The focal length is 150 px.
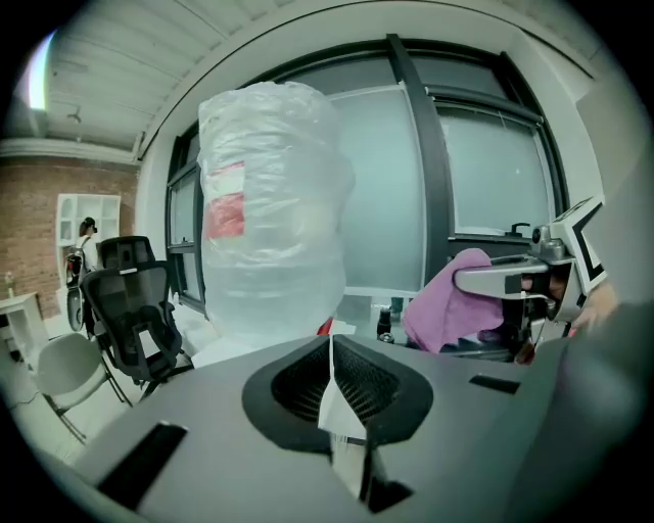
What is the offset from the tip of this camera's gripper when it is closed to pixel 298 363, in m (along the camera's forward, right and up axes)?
(-0.041, -0.023, 0.002)

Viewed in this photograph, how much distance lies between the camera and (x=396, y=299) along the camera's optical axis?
799 mm

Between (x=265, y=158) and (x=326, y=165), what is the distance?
81 mm

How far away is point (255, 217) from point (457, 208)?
0.796 m

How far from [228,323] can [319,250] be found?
182 mm

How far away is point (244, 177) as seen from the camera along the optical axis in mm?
160

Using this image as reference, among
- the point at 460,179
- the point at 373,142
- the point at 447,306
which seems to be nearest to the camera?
the point at 447,306

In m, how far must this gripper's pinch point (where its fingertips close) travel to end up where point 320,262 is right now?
0.117

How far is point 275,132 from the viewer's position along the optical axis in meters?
0.153

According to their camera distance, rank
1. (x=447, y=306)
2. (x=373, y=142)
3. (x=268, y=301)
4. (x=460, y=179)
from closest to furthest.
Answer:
(x=447, y=306) < (x=268, y=301) < (x=460, y=179) < (x=373, y=142)

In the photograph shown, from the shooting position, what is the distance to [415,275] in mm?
693

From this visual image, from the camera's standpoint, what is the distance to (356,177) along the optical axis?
72.6 centimetres

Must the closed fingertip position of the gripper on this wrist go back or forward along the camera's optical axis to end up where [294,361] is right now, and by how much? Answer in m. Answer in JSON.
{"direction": "back", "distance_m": 0.042}

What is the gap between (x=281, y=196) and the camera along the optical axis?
0.170 meters

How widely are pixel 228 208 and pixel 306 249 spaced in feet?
0.369

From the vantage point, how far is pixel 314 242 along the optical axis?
0.199m

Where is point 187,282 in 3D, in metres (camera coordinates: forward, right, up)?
(1.457, -1.696, -0.257)

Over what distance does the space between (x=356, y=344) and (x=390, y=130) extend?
963 mm

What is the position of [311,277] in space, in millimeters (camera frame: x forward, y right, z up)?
(206, -24, -22)

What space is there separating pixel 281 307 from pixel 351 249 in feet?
2.054

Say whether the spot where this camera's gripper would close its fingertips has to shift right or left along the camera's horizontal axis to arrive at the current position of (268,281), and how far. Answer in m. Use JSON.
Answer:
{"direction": "left", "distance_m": 0.084}

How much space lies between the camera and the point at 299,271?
0.194 metres

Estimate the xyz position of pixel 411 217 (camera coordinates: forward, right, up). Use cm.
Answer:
(66.8, 38.9, 20.9)

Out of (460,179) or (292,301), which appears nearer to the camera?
(292,301)

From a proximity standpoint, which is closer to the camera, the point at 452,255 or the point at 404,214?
the point at 452,255

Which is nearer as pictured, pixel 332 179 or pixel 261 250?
pixel 261 250

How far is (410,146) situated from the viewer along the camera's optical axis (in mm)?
614
